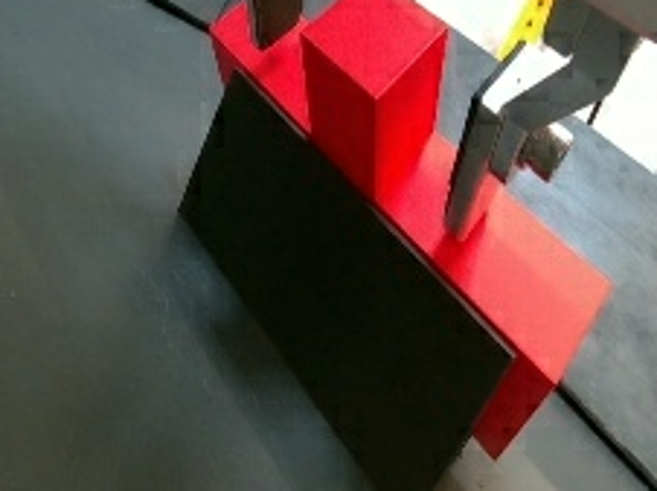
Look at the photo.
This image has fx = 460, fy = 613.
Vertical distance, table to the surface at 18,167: 0 mm.
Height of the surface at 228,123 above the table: 34 mm.
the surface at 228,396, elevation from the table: 0 mm.
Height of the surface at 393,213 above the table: 51 mm.
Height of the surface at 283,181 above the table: 35 mm.
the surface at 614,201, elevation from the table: 109 mm.
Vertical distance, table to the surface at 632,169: 136 mm.
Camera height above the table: 76 mm.
